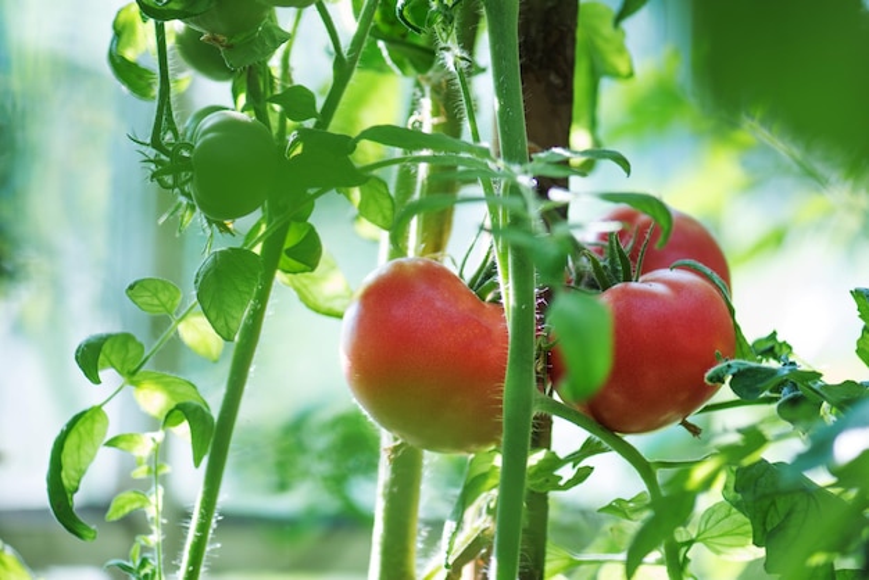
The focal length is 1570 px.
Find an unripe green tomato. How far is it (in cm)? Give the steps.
Position in the image: (232, 165)
Edge pixels: (228, 219), (236, 111)
Size in the image = sqrt((236 - 228)^2 + (219 - 111)^2) = 108 px
Real size ≈ 4.3 cm
Depth = focal length * real size / size in the image = 1570 * 4.3 / 108 = 62.5 cm
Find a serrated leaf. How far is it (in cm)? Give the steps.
Position in the image: (421, 140)
Edge pixels: (357, 135), (490, 154)
Size in the image = sqrt((490 - 357)^2 + (154 - 135)^2) = 134 px
Real size ≈ 5.0 cm
Depth = focal length * real size / size in the image = 1570 * 5.0 / 134 = 58.6 cm
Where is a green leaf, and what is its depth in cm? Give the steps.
Position in the image: (74, 466)
Edge pixels: (67, 530), (85, 410)
Size in the image = sqrt((85 - 67)^2 + (530 - 410)^2) = 121 px
Real size ≈ 5.5 cm
Depth = focal length * real size / size in the image = 1570 * 5.5 / 121 = 71.4 cm
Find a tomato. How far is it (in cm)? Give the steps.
Position in the image: (426, 357)
Edge pixels: (381, 267), (474, 450)
Size in the image = sqrt((474 - 381)^2 + (450 - 267)^2) = 205 px
Real size ≈ 8.9 cm
Depth = focal length * real size / size in the image = 1570 * 8.9 / 205 = 68.2 cm
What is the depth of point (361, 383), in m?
0.687
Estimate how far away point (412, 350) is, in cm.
67.3
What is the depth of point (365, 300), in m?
0.690
